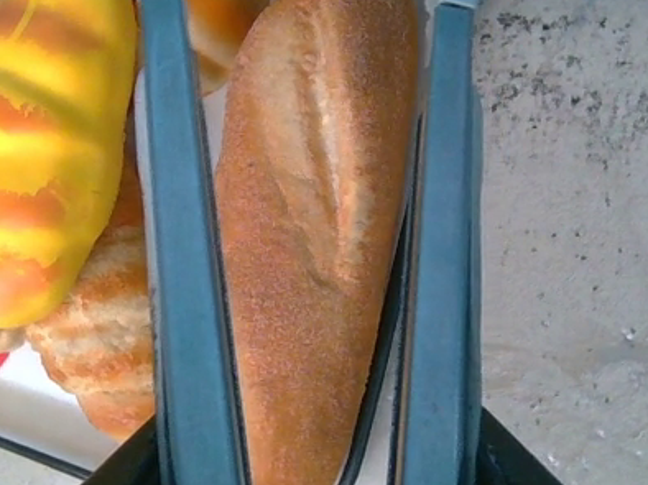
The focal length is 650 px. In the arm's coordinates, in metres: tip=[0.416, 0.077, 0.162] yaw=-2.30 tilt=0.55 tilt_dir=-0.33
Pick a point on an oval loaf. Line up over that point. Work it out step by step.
Oval loaf: at (313, 224)
Going straight down, the gripper lands at: (322, 437)
Error right in the picture ≈ -0.028 m
Error up in the picture ≈ 0.033 m
Picture right, in the arm's axes = (cos(yaw), sin(yaw)) = (cos(-2.30), sin(-2.30)) = (-0.666, -0.746)
Picture up, in the arm's axes = (-sin(yaw), cos(yaw)) = (0.746, -0.666)
Move = error right · picture right + error up · picture up = -0.028 · (-0.666, -0.746) + 0.033 · (0.746, -0.666) = (0.043, -0.001) m
Target = tip + move = (0.416, 0.077) + (0.043, -0.001) = (0.459, 0.076) m
Length of the move = √(0.043² + (-0.001)²) = 0.043 m
Lined up to begin with (within 0.02 m)? 0.043 ≥ 0.02, so no
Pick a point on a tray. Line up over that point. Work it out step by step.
Tray: at (2, 395)
Going straight down, the gripper lands at: (322, 437)
Error right in the picture ≈ -0.186 m
Error up in the picture ≈ -0.041 m (measured in the arm's xy plane; from this camera angle, the point appears above the landing spot)
Picture right, in the arm's axes = (cos(yaw), sin(yaw)) = (cos(-2.30), sin(-2.30)) = (-0.666, -0.746)
Picture up, in the arm's axes = (-sin(yaw), cos(yaw)) = (0.746, -0.666)
Move = error right · picture right + error up · picture up = -0.186 · (-0.666, -0.746) + (-0.041) · (0.746, -0.666) = (0.093, 0.166) m
Target = tip + move = (0.416, 0.077) + (0.093, 0.166) = (0.509, 0.243) m
Length of the move = √(0.093² + 0.166²) = 0.190 m
Lined up to begin with (within 0.02 m)? 0.190 ≥ 0.02, so no
